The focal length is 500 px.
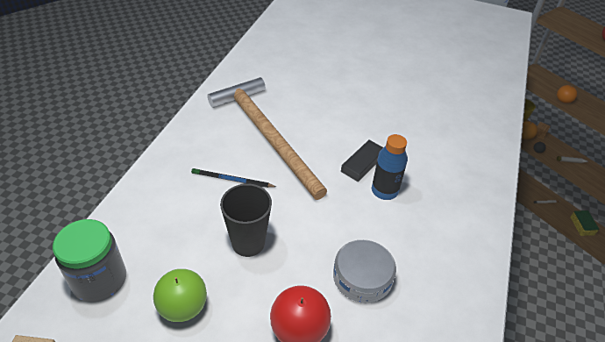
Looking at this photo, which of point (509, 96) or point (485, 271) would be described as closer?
point (485, 271)

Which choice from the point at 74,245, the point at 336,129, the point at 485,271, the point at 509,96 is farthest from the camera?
the point at 509,96

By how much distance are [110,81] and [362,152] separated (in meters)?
1.919

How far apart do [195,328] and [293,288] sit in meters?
0.140

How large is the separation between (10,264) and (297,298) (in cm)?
150.6

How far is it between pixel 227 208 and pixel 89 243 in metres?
0.178

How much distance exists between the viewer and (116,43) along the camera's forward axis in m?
2.655

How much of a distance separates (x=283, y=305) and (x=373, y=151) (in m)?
0.350

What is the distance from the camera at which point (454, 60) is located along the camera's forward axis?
1098 millimetres

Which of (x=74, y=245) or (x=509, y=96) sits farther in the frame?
(x=509, y=96)

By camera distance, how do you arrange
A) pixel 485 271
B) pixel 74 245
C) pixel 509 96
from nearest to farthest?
pixel 74 245, pixel 485 271, pixel 509 96

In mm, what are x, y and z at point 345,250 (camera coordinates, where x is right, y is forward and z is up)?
(61, 705, -111)

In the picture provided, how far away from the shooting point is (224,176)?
82.5cm

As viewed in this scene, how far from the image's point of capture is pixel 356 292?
2.196 ft

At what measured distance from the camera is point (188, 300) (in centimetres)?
62.4

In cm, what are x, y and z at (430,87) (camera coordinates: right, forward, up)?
(26.4, 102.7, 17.2)

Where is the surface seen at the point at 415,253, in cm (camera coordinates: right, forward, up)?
(16.7, 74.8, -12.3)

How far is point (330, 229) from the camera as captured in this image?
0.771 metres

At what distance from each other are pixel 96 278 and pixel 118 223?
14.0cm

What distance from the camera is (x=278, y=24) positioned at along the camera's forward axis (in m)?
1.164

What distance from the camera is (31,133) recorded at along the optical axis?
2.171 meters

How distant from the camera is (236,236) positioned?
2.261 feet
